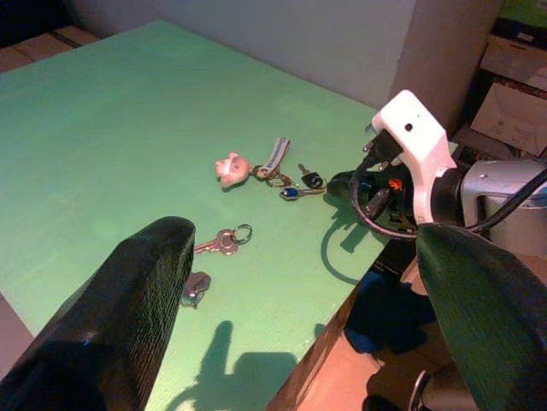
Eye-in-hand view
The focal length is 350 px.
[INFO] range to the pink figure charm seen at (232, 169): 14.8 in
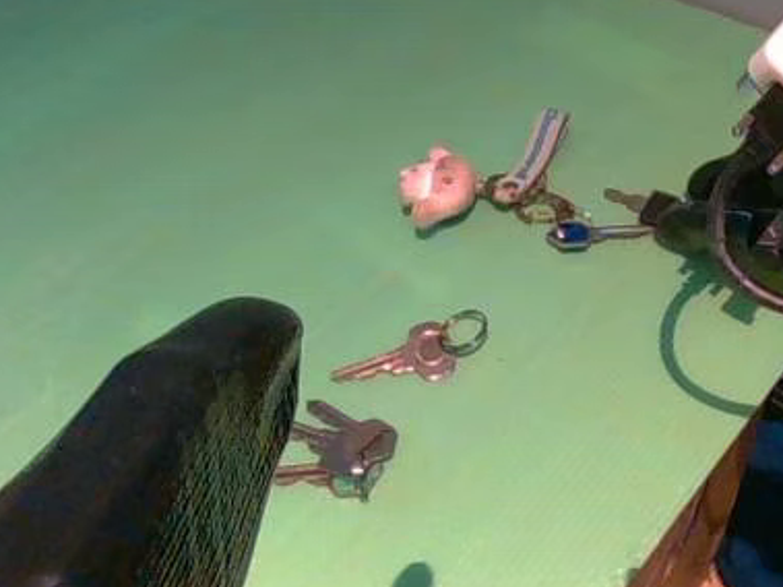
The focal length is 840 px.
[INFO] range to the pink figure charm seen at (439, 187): 15.6 in
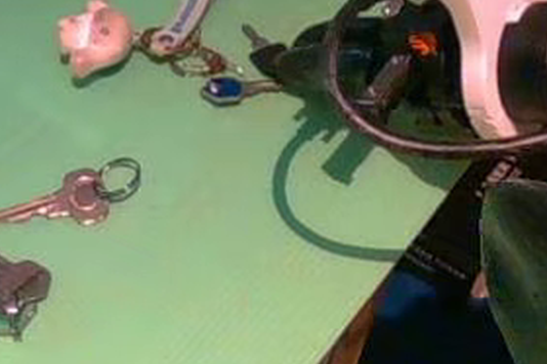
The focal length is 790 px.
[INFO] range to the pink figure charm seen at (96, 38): 15.1 in
